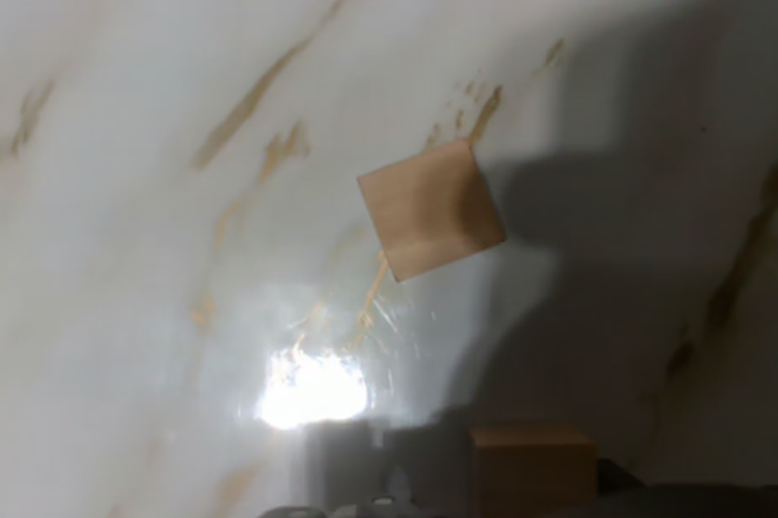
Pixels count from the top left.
Q: What's the minimum gripper opening that fits around the block at [432, 211]?
A) 6.3 cm
B) 2.9 cm
A: B
